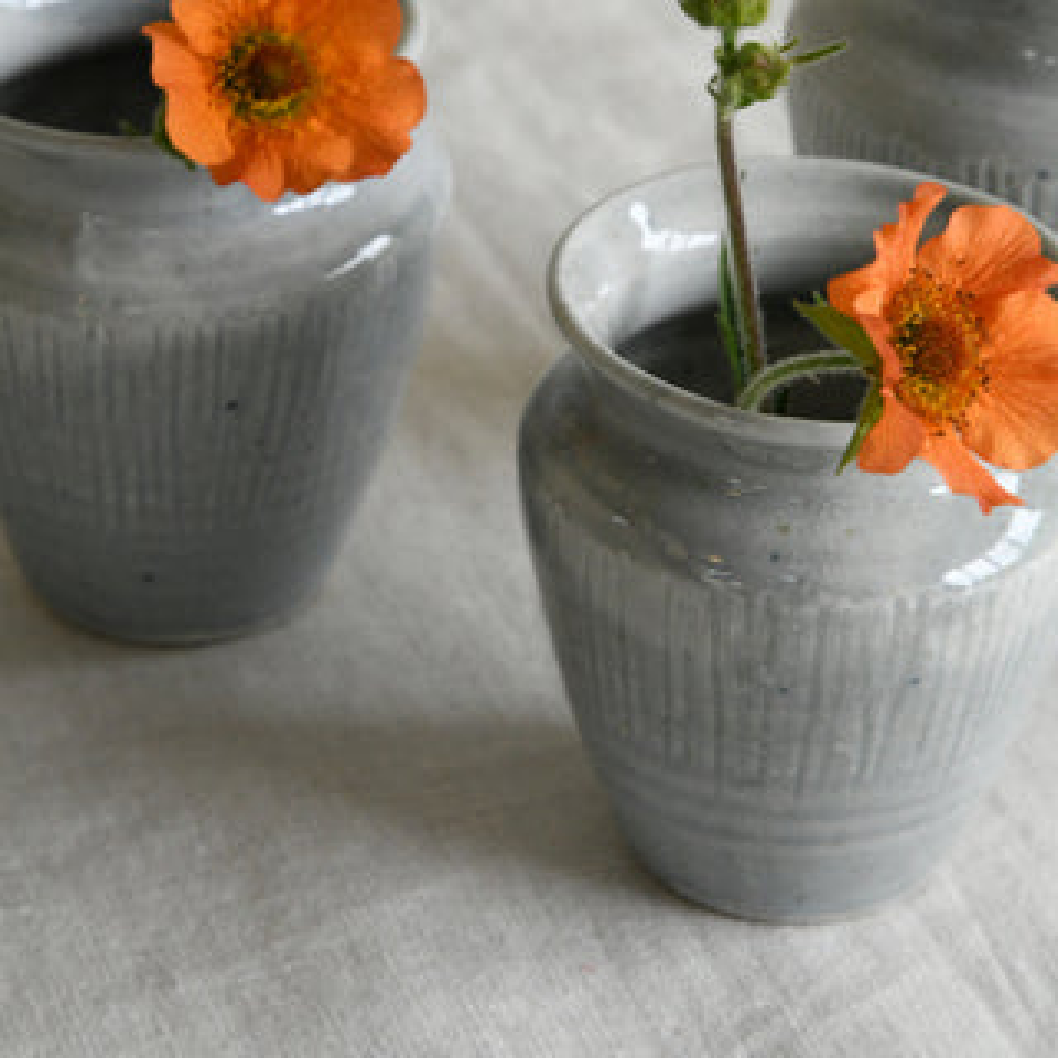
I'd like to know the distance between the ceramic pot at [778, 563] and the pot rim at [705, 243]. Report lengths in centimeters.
About 5.9 centimeters

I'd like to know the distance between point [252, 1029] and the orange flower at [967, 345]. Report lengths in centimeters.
About 14.8 centimeters

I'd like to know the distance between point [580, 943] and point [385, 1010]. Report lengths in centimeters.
About 3.2 centimeters

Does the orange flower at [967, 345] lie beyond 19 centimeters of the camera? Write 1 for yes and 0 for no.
1

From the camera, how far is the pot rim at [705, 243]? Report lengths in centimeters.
About 53.1 centimeters

